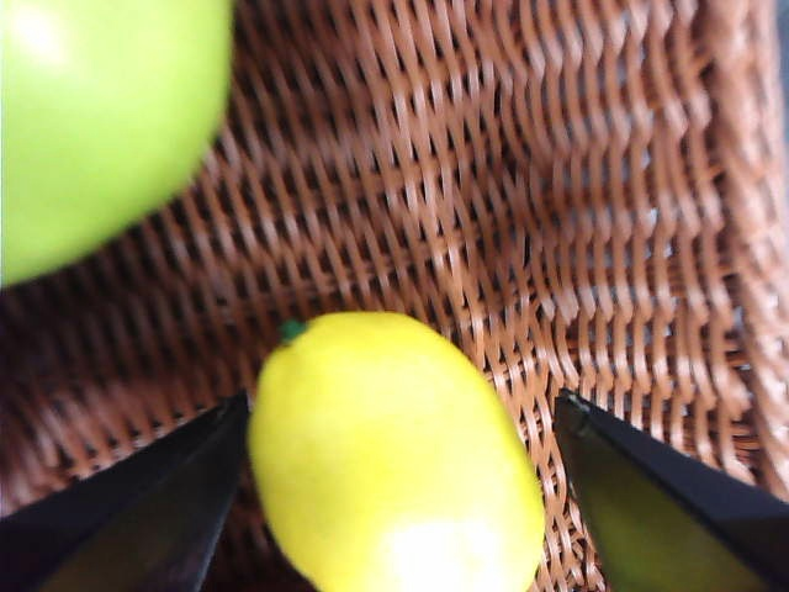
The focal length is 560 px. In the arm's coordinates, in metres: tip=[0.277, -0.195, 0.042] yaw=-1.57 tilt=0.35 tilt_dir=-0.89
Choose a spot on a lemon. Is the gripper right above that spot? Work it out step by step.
Lemon: at (395, 470)
Where the gripper would land: (403, 409)
Gap right in the picture ≈ -0.009 m
Gap up in the picture ≈ -0.002 m
Picture right, in the arm's axes = (cos(yaw), sin(yaw)) = (cos(-1.57), sin(-1.57)) = (0.001, -1.000)
Picture up, in the arm's axes = (-sin(yaw), cos(yaw)) = (1.000, 0.001)
Move = gap right × picture right + gap up × picture up = -0.009 × (0.001, -1.000) + (-0.002) × (1.000, 0.001) = (-0.002, 0.009) m
Goal = tip + move = (0.277, -0.195) + (-0.002, 0.009) = (0.275, -0.186) m
Distance to move = √((-0.002)² + 0.009²) = 0.009 m
Lined up (within 0.02 m)? 0.009 < 0.02, so yes
